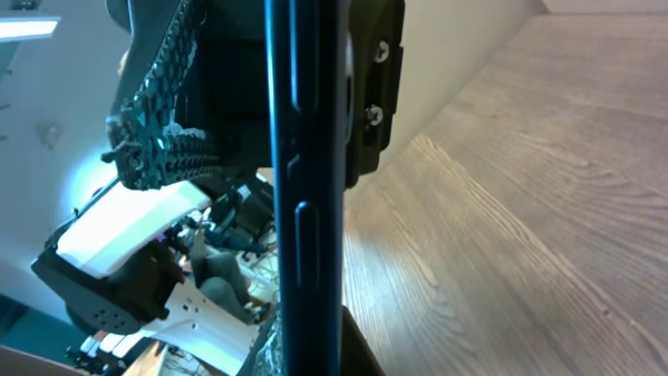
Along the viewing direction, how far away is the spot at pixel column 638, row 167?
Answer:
45.7 centimeters.
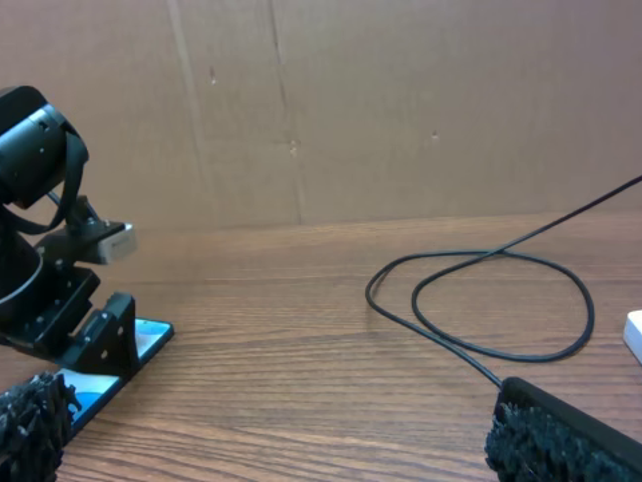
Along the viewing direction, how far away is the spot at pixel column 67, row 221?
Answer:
33.9 centimeters.
